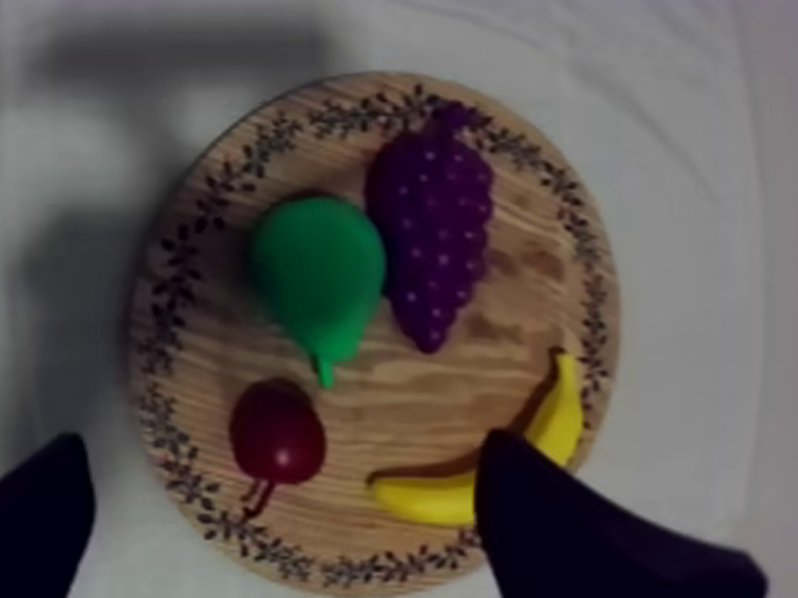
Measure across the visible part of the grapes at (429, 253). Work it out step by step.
True span ≈ 12.9 cm
Edge pixels: (429, 116), (429, 352)
Apparent span = 352 − 116 = 236 px
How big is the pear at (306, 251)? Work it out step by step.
True span ≈ 7.0 cm
Edge pixels: (274, 207), (363, 327)
Apparent span = √((363 − 274)² + (327 − 207)²) = 149 px
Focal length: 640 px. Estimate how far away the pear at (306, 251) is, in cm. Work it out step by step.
Depth = focal length × true span ÷ apparent span = 640 × 7.0 ÷ 149 = 30.1 cm
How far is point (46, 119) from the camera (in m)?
0.288
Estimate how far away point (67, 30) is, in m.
0.284
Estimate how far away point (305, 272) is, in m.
0.288
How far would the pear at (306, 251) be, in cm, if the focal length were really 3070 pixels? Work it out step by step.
Depth = focal length × true span ÷ apparent span = 3070 × 7.0 ÷ 149 = 144.2 cm
